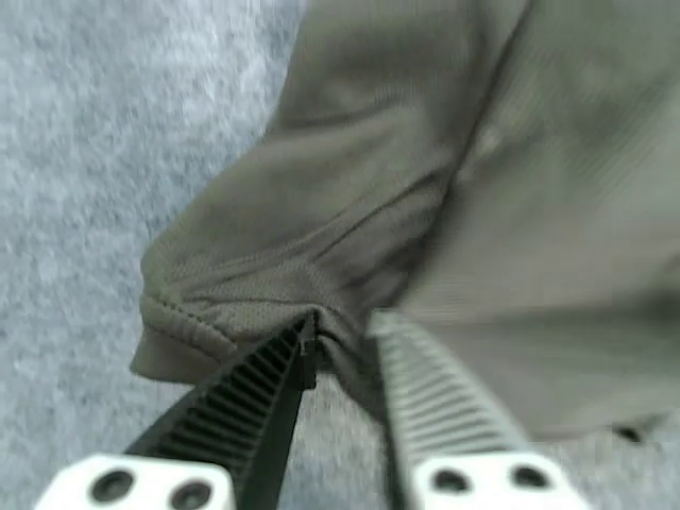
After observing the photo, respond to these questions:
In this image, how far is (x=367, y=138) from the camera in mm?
146

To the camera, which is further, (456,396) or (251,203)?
(251,203)

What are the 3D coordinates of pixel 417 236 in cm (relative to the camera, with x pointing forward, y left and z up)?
(14.8, -2.4, 0.6)

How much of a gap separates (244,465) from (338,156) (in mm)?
94

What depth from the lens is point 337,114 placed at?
0.148 m

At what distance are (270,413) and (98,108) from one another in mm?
133

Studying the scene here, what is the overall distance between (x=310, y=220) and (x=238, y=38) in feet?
0.232

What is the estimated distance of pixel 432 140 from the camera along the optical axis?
0.147 metres

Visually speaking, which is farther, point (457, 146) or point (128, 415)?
point (128, 415)

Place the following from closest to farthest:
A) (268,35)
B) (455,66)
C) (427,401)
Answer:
(427,401)
(455,66)
(268,35)

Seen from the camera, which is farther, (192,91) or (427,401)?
(192,91)

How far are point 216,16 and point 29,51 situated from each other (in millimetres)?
70

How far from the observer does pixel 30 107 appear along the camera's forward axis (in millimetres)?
172

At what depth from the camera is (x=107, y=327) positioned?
170mm

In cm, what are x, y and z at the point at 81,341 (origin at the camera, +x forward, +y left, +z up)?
(17.0, 9.1, -3.0)

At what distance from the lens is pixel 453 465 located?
0.243ft

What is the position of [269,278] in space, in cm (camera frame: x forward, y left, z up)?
(14.6, 2.1, -0.7)

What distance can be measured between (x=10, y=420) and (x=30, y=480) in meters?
0.023

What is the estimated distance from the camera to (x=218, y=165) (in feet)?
0.544

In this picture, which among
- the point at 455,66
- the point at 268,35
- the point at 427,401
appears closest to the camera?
the point at 427,401

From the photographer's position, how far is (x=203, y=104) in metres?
0.166

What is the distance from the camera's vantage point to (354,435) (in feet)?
0.528

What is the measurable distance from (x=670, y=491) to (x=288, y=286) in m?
0.138
